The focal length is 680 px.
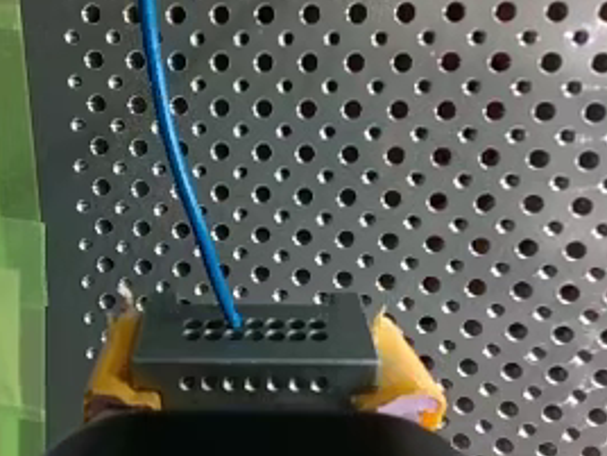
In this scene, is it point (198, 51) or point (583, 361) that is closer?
point (198, 51)

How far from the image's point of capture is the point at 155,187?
0.326m

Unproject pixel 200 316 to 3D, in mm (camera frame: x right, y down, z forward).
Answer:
(-18, 16, 119)

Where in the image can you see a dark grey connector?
[257, 341]

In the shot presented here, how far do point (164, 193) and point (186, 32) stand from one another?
76 mm

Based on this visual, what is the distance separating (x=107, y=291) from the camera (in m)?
0.343

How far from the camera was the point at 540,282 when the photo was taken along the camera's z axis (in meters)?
0.319

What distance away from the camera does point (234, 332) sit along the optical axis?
0.115 metres

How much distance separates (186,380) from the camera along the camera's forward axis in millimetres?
110

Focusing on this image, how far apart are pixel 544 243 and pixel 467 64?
87mm

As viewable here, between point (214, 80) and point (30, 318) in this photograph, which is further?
point (30, 318)

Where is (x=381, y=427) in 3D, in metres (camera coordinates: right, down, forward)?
(0.009, 0.024, 0.083)

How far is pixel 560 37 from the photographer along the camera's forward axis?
0.960ft

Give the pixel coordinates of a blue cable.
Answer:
(175, 144)

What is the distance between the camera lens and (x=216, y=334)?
114 millimetres

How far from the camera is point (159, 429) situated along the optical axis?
0.080 meters

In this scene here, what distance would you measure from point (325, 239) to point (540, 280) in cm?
9.8

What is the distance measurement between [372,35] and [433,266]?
0.354 ft

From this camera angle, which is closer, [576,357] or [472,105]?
[472,105]
